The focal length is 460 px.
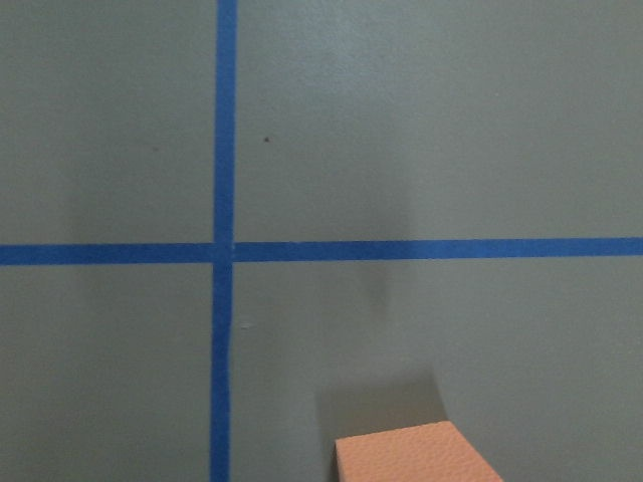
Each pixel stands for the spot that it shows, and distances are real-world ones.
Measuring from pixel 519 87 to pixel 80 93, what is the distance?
222 mm

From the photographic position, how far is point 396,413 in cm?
24.0

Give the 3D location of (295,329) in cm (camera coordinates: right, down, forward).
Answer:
(-1.3, 4.6, 23.4)

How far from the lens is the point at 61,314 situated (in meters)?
0.22

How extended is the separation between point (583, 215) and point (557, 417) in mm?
110

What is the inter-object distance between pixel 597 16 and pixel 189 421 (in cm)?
30.0

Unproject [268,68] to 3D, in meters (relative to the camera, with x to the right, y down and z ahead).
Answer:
(-0.026, -0.085, 0.231)

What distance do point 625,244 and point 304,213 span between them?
17.6 centimetres

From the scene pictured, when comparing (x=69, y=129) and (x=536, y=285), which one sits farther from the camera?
(x=536, y=285)

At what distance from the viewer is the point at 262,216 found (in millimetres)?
231

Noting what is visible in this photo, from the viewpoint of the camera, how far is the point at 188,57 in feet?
0.74

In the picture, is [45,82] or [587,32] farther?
[587,32]

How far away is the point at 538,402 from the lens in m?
0.25

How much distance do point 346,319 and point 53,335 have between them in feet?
0.47

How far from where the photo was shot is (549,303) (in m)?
0.25

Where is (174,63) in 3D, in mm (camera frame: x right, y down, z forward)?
(-72, -86, 227)

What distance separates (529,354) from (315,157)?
0.15 m

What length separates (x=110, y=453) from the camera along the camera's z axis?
22.5 cm

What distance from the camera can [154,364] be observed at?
0.23 meters

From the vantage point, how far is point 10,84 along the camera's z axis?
0.22 m

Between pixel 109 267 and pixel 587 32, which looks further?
pixel 587 32
